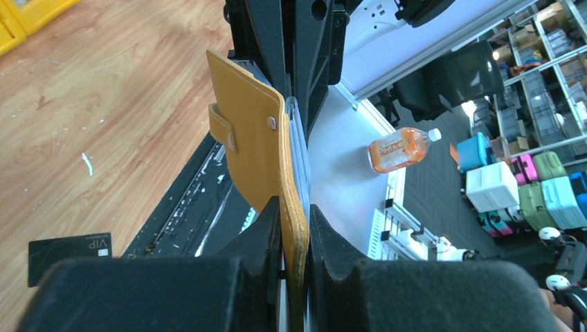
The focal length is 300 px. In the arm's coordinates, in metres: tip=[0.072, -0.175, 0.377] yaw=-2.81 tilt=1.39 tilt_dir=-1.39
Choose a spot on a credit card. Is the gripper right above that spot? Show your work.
Credit card: pixel (52, 250)
Going straight down, the gripper lands at: (126, 272)
Gap right in the image ~ -0.090 m
Gap up in the image ~ 0.016 m
Image right, in the arm's axes = (cos(yaw), sin(yaw)) = (cos(-2.81), sin(-2.81)) = (-0.946, -0.326)
Image up, in the arm's axes = (-sin(yaw), cos(yaw)) = (0.326, -0.946)
Move = gap right * image right + gap up * image up = -0.090 * (-0.946, -0.326) + 0.016 * (0.326, -0.946) = (0.090, 0.014) m
Goal = tip + move = (0.072, -0.175) + (0.090, 0.014) = (0.162, -0.161) m
Length of the move = sqrt(0.090**2 + 0.014**2) = 0.091 m
Lined up (within 0.02 m)? 0.091 >= 0.02, so no
